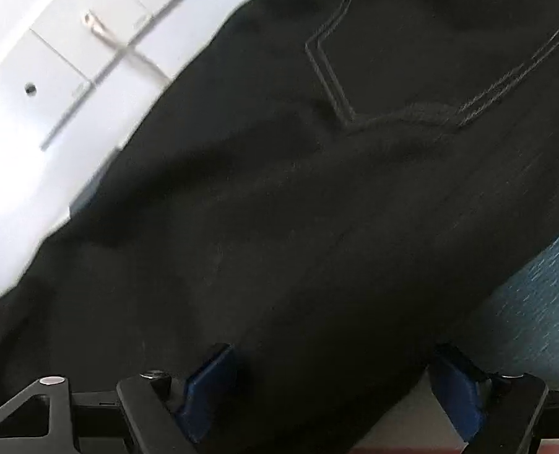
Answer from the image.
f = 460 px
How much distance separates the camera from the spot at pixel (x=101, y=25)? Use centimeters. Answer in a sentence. The spot at pixel (x=101, y=25) appears at a camera distance of 40.5 cm.
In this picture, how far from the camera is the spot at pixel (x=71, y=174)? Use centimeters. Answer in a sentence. The distance between the lens and the spot at pixel (x=71, y=174) is 47.2 cm.
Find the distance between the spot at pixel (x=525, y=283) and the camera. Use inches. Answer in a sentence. In this image, the depth of the spot at pixel (x=525, y=283) is roughly 5.3 in.
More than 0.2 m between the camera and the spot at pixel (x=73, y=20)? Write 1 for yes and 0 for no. 1
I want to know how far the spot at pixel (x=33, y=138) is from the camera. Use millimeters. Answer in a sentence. Looking through the camera, the spot at pixel (x=33, y=138) is about 435 mm away.
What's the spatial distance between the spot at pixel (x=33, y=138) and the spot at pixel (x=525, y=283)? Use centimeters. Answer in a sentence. The distance of the spot at pixel (x=33, y=138) from the spot at pixel (x=525, y=283) is about 46.9 cm.
